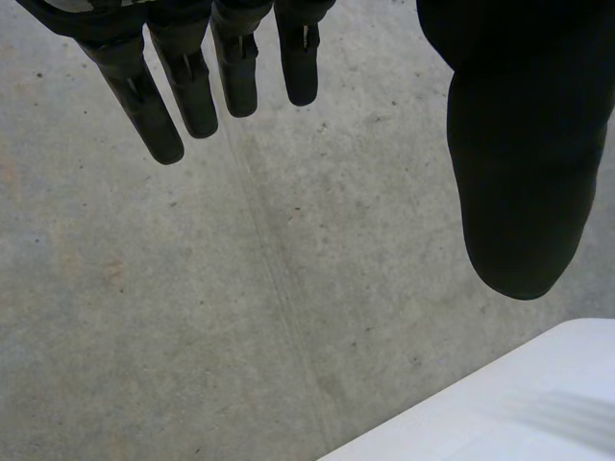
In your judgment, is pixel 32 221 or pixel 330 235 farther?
pixel 330 235

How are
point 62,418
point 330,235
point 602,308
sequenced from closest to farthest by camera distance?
point 62,418 → point 330,235 → point 602,308

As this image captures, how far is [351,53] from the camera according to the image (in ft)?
2.651

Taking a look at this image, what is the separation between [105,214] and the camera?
0.596 meters

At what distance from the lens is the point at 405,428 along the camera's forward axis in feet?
2.118

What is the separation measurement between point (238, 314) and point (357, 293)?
0.749 feet

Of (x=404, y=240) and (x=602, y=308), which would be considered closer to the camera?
(x=404, y=240)

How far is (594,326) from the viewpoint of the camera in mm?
796

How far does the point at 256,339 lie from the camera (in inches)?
25.32

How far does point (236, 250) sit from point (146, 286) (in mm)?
156

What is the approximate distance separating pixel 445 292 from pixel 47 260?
71.9 centimetres

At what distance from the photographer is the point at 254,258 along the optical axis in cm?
66.5

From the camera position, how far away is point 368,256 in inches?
29.16

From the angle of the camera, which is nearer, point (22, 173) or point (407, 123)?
point (22, 173)

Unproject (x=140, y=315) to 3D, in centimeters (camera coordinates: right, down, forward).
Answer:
(-26.3, 12.9, 59.0)

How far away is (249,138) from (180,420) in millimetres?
490

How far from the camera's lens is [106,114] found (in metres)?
0.621

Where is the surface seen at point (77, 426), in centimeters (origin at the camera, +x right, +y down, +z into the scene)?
(-33.3, 27.9, 53.8)

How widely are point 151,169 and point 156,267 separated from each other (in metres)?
0.165

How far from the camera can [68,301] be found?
22.07 inches

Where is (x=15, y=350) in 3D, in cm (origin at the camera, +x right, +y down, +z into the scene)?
(-41.4, 16.5, 52.9)

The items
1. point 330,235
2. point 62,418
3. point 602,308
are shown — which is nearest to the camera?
point 62,418

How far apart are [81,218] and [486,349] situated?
811mm
